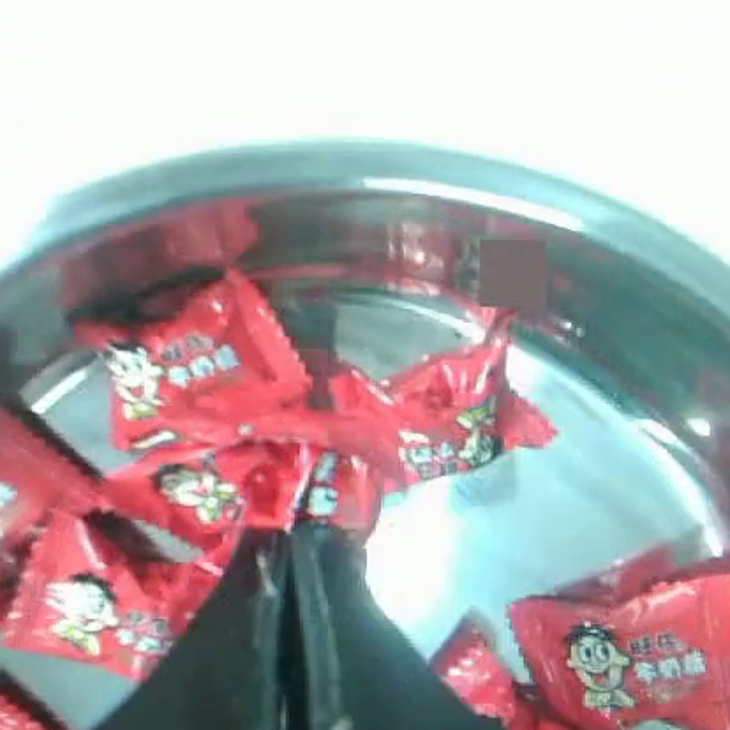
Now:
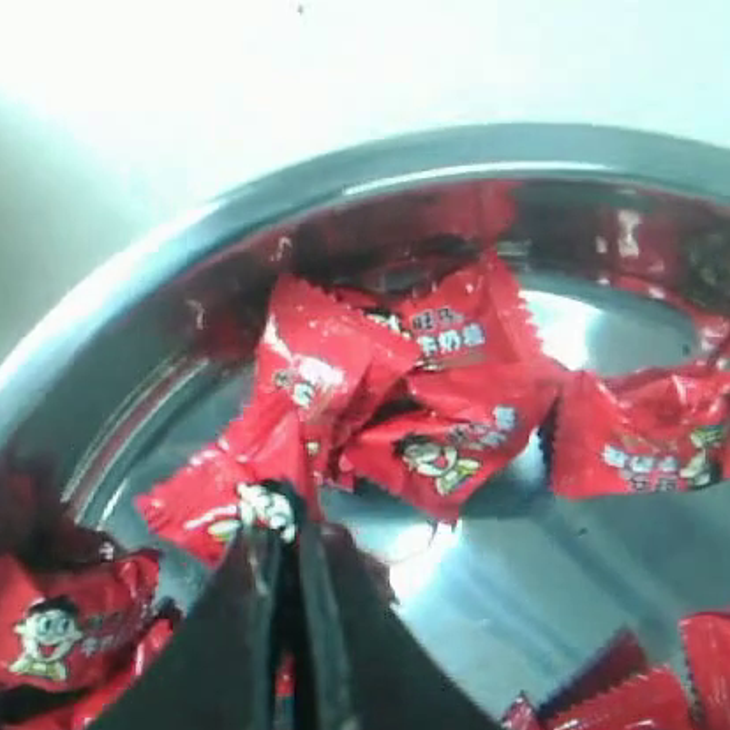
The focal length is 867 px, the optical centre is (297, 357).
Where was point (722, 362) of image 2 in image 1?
[490, 342]
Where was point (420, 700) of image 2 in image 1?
on the gripper
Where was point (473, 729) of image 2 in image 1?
on the gripper
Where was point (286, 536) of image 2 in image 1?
on the gripper
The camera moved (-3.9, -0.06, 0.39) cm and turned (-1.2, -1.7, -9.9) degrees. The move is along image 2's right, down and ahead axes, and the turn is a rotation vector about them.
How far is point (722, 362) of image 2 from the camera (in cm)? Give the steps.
Same point in image 1: (490, 342)
Lens distortion: small
With the camera's turn undone = (490, 342) rotated by (1.2, 1.7, 9.9) degrees = (518, 360)
Disparity in x = 518 - 722 = -204 px
Pixels from centre = 518 - 297 = 221 px
Depth = (focal length * move right - pixels from centre * move ahead) / disparity = (867 * (-3.9) - 221 * 0.39) / (-204) = (-3381.3 - 86.19) / (-204) = -3467.49 / (-204) = 17.0 cm
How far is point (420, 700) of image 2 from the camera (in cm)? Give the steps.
Same point in image 1: it moves with the camera, so can't triangulate
Depth by eye ~ 7.6 cm
